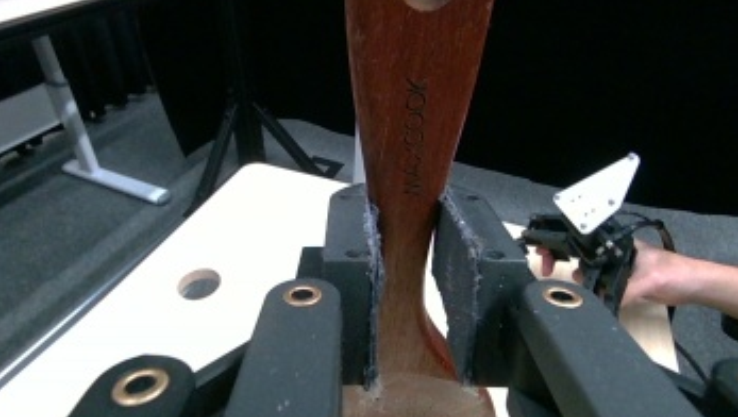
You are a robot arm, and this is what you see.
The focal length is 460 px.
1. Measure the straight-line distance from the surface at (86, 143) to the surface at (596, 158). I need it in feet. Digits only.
5.9
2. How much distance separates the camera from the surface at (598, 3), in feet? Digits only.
3.6
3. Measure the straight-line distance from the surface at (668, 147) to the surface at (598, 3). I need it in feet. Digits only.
1.5
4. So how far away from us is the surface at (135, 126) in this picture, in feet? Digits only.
7.0
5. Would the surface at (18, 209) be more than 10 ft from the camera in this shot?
No
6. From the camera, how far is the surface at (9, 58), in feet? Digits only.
5.1
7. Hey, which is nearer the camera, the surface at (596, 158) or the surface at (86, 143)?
surface at (596, 158)
